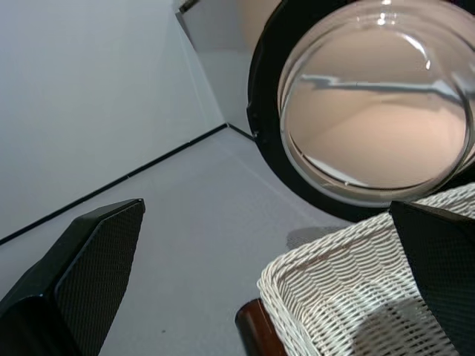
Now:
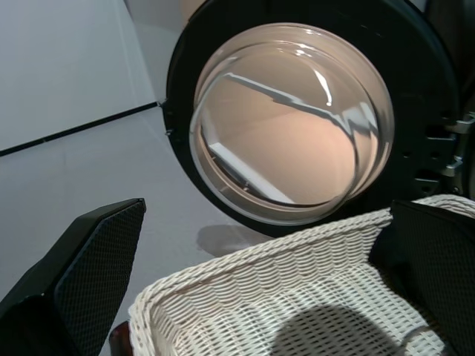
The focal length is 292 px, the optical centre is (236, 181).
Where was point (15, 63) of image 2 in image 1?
[108, 110]
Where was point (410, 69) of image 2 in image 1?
out of view
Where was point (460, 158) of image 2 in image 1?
out of view
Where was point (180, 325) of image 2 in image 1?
[303, 303]
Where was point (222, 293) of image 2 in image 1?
[340, 269]
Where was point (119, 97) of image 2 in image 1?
[193, 125]
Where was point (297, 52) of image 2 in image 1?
[382, 24]
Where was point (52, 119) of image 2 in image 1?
[139, 153]
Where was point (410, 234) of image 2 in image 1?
on the gripper
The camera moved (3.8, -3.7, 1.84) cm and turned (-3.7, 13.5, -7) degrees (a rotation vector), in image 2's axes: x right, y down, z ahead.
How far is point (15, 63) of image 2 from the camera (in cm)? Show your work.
Same point in image 1: (108, 110)
Lens distortion: too large to triangulate
Depth ~ 134.2 cm
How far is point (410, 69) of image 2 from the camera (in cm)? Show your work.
Same point in image 1: out of view, so can't triangulate
Depth ~ 31.9 cm
